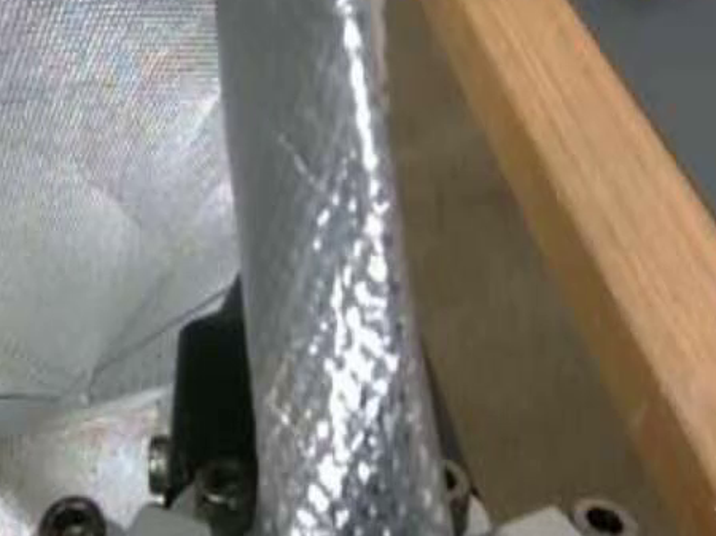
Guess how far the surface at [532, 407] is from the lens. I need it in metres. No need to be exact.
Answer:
roughly 1.07 m
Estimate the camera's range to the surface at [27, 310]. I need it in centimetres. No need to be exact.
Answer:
roughly 19 cm
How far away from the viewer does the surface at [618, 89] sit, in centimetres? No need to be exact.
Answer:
roughly 25 cm
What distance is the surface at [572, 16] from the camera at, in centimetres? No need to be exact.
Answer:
roughly 27 cm
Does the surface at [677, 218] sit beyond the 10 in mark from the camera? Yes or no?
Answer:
no
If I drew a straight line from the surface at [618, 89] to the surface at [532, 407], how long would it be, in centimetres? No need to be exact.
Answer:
roughly 85 cm
